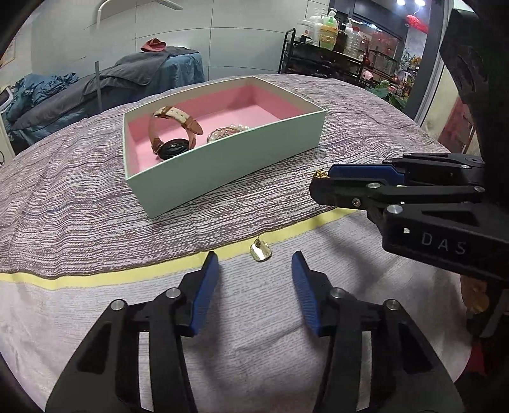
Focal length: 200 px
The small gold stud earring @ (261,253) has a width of 1.5 cm.
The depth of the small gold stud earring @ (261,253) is 13.4 cm.
